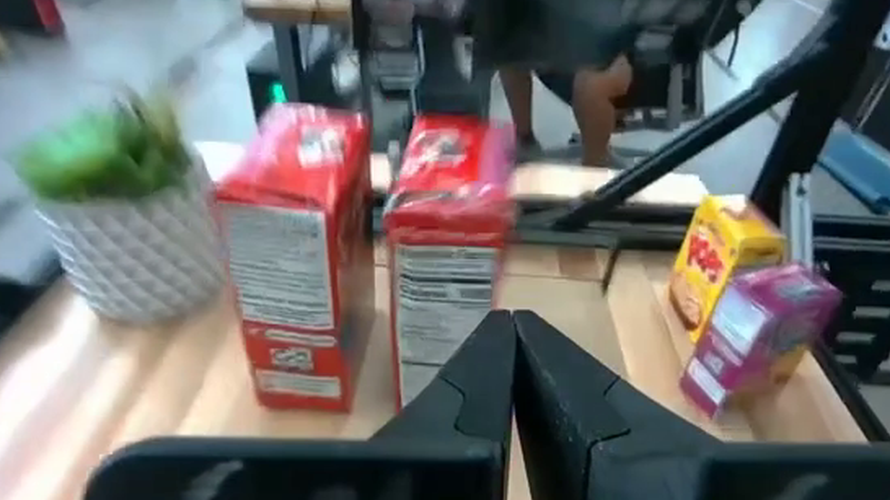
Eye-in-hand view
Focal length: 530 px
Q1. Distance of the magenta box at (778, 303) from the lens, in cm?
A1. approximately 37 cm

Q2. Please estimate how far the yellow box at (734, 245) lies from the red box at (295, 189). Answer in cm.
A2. approximately 38 cm

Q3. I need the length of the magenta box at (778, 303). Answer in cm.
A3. approximately 14 cm

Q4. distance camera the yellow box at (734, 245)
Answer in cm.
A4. approximately 44 cm

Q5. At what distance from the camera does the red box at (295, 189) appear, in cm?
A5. approximately 18 cm

